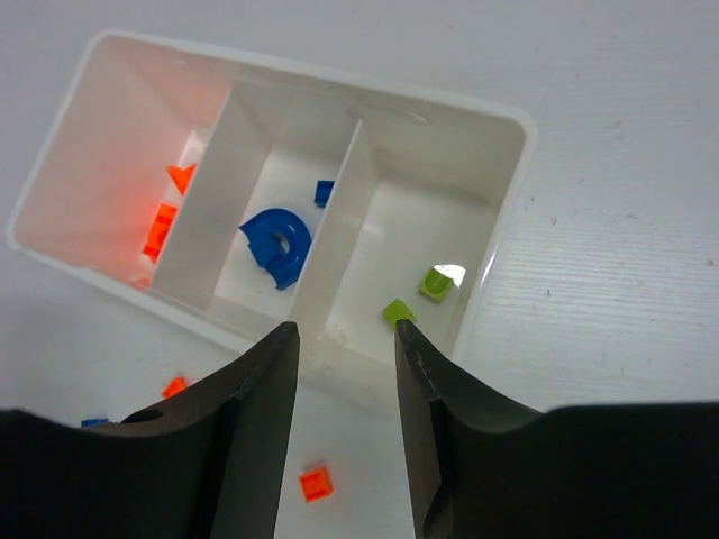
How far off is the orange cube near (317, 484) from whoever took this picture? 26.8 centimetres
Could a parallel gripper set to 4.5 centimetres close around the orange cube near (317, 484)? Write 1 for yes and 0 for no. 1
